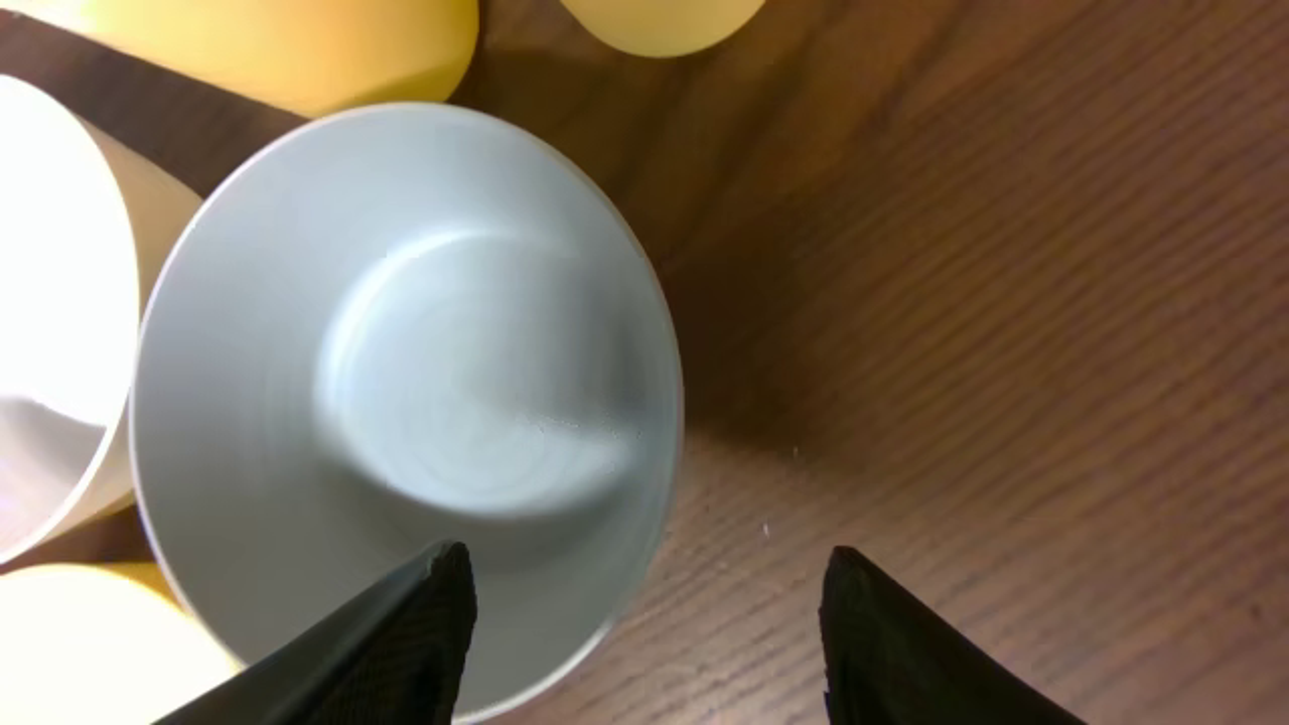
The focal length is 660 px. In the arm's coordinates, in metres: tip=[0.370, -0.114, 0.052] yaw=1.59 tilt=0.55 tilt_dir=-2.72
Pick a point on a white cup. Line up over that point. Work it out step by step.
White cup: pixel (65, 224)
Going straight down, the gripper lands at: (699, 524)
Error right in the image ≈ -0.190 m
Error up in the image ≈ 0.081 m
Image right, in the arm's axes = (cos(yaw), sin(yaw)) = (cos(1.59), sin(1.59)) = (-0.019, 1.000)
Image up, in the arm's axes = (-sin(yaw), cos(yaw)) = (-1.000, -0.019)
Move = error right · image right + error up · image up = -0.190 · (-0.019, 1.000) + 0.081 · (-1.000, -0.019) = (-0.077, -0.192) m
New position = tip + move = (0.370, -0.114) + (-0.077, -0.192) = (0.293, -0.306) m
Distance to move = √((-0.077)² + (-0.192)²) = 0.207 m
Lined up to begin with (within 0.02 m)? 0.207 ≥ 0.02, so no
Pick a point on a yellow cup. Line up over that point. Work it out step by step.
Yellow cup: pixel (319, 57)
Going straight down, the gripper lands at: (699, 524)
Error right in the image ≈ -0.074 m
Error up in the image ≈ 0.099 m
Image right, in the arm's axes = (cos(yaw), sin(yaw)) = (cos(1.59), sin(1.59)) = (-0.019, 1.000)
Image up, in the arm's axes = (-sin(yaw), cos(yaw)) = (-1.000, -0.019)
Move = error right · image right + error up · image up = -0.074 · (-0.019, 1.000) + 0.099 · (-1.000, -0.019) = (-0.098, -0.076) m
New position = tip + move = (0.370, -0.114) + (-0.098, -0.076) = (0.272, -0.190) m
Distance to move = √((-0.098)² + (-0.076)²) = 0.124 m
Lined up to begin with (within 0.02 m)? 0.124 ≥ 0.02, so no
